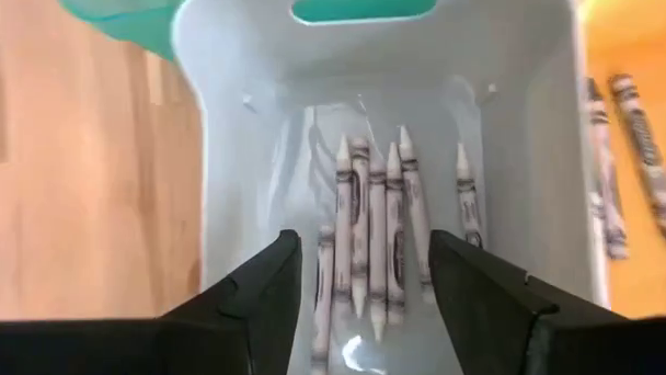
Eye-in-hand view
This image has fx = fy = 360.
Which object, point (620, 83) or point (387, 29), has more distance to the camera?
=> Point (620, 83), I'd say.
Give me the depth of point (475, 193). In inches, please.
=> Roughly 7.1 inches.
If I'm looking through this camera, how far away is point (504, 108) in inches?
=> The depth is 6.2 inches.
What depth would a depth sensor at the camera report for point (264, 86) in inches?
=> The depth is 7.4 inches.
What's the camera depth reading for point (268, 341) in inches?
=> I'd say 2.7 inches.
